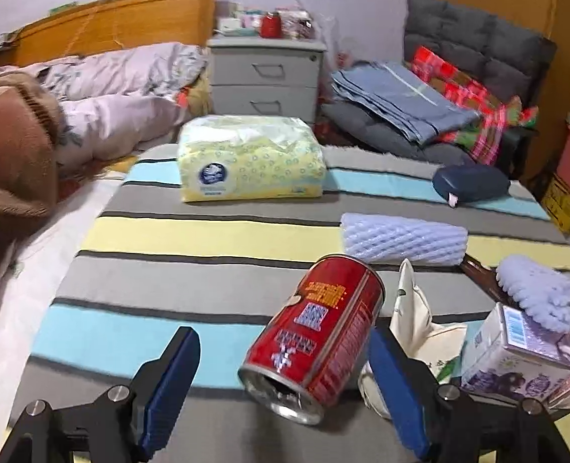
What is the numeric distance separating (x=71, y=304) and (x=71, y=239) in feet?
0.847

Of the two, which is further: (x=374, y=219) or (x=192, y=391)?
(x=374, y=219)

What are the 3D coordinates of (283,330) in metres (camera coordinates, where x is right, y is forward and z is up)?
(-0.001, 0.136, -0.045)

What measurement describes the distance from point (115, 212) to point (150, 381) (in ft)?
0.749

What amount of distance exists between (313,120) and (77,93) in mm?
880

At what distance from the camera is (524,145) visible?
659 mm

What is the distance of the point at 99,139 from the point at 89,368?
0.504 metres

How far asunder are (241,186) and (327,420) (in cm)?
20.0

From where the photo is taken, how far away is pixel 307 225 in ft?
0.869

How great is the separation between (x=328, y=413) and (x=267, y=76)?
102.1cm

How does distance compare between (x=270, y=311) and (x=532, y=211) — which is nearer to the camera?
(x=270, y=311)

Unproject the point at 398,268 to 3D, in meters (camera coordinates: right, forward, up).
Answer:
(0.092, 0.236, -0.029)

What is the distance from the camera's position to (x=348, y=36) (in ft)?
3.828

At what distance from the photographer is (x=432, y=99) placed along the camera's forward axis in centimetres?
70.1

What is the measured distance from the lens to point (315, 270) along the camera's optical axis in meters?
0.171

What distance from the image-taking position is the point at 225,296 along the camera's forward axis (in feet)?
0.658

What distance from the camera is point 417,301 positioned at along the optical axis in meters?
0.175

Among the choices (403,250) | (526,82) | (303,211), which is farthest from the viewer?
(526,82)

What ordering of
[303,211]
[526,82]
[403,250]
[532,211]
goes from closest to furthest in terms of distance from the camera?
[403,250] → [303,211] → [532,211] → [526,82]

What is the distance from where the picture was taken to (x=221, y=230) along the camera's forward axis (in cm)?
25.0

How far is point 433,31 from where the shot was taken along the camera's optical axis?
666mm

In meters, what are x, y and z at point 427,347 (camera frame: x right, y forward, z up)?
(0.088, 0.166, -0.071)

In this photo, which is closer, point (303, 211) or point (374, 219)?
point (374, 219)
